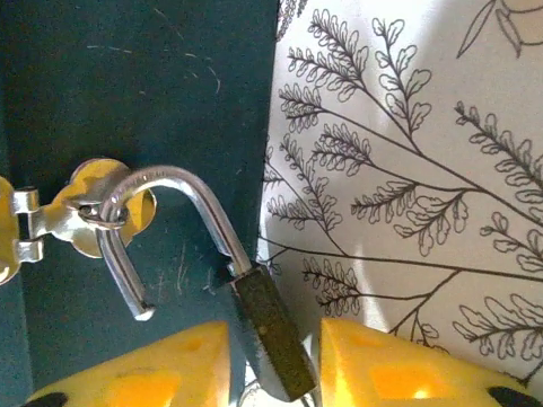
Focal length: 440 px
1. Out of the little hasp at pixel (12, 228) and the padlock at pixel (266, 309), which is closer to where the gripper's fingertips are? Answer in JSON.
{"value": "padlock"}
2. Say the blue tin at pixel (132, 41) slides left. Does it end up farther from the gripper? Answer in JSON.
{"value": true}
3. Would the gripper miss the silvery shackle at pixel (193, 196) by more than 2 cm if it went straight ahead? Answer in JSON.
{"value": true}
